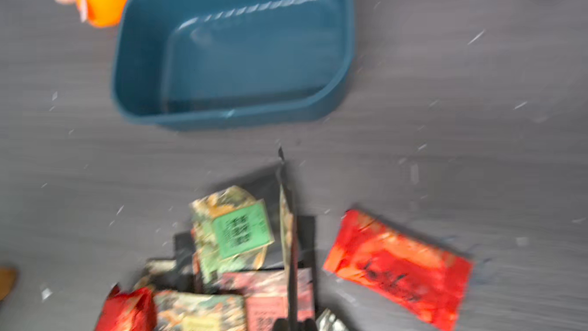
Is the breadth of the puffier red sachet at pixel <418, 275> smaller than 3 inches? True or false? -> True
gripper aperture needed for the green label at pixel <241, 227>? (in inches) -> 1.9
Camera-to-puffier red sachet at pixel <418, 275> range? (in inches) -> 9.3
